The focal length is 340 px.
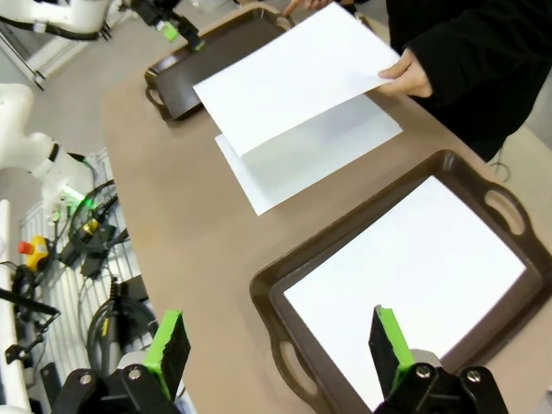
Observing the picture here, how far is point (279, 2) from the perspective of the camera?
248.3cm

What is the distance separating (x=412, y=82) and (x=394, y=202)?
7.14 inches

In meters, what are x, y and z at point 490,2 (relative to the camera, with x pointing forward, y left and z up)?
(0.363, -0.322, 0.308)

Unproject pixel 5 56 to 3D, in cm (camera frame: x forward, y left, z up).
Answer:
(261.8, 304.8, 170.6)

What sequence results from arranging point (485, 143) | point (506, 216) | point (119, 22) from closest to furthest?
point (506, 216)
point (485, 143)
point (119, 22)

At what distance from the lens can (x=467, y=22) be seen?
1.251ft

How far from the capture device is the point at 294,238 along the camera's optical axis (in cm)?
52.0

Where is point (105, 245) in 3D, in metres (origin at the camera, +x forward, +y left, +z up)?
(0.768, 0.425, -0.096)

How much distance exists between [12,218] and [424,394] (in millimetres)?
1334

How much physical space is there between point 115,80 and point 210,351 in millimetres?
2752

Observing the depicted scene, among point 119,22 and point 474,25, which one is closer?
point 474,25

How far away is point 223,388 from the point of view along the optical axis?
43.6cm

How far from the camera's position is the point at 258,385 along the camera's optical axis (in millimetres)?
426

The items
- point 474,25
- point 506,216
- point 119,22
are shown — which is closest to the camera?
point 474,25

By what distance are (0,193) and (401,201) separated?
3263mm

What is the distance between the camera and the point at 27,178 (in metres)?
2.28

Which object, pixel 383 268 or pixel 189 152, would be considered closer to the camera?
pixel 383 268

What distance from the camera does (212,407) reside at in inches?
16.75

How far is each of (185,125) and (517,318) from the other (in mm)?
721

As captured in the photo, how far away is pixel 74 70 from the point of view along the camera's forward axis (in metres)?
2.98

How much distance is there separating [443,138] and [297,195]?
0.904 ft

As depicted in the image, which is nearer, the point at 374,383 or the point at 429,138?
the point at 374,383

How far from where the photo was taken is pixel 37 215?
93.3 centimetres
